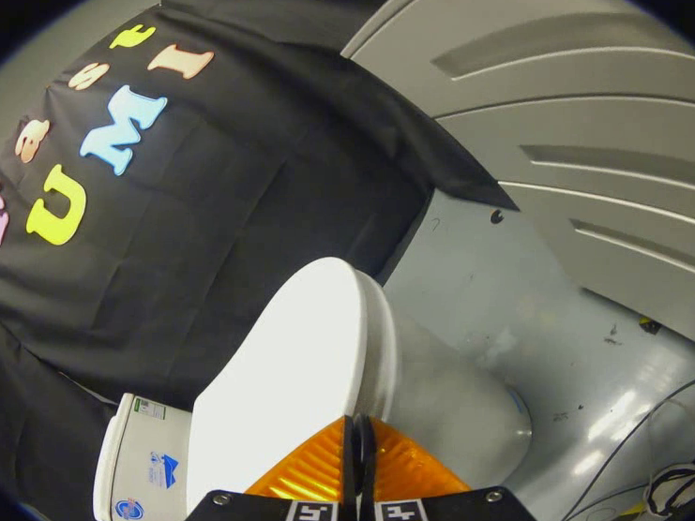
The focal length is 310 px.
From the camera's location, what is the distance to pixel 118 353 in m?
0.910

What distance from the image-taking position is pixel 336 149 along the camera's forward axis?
1032mm

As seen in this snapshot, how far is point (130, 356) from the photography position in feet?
3.065

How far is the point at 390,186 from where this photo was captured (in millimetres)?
1114

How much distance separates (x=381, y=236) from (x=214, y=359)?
84.0 cm

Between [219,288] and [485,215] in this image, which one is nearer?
[485,215]

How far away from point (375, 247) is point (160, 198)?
0.815 metres

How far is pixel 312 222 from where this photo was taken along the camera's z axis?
105.9 cm

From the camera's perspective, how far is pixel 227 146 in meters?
0.930

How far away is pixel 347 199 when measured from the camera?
107.6 centimetres

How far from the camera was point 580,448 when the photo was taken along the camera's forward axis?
28.4 cm

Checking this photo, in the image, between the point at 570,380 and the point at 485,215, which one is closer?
the point at 570,380

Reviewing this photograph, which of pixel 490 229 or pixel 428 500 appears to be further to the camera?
pixel 490 229

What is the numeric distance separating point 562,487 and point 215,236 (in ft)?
3.907

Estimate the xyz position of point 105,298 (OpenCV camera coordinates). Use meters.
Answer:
(-0.930, 0.130, 0.901)

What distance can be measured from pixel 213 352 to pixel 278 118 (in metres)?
1.011

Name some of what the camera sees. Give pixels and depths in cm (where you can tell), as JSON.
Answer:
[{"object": "tank", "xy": [143, 468], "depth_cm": 27.7}, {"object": "grey ribbed panel", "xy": [598, 130]}, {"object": "grey floor", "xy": [551, 336], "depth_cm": 44.7}, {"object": "white toilet lid", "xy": [289, 364]}]

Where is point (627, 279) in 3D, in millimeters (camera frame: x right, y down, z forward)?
(315, 13, 239)
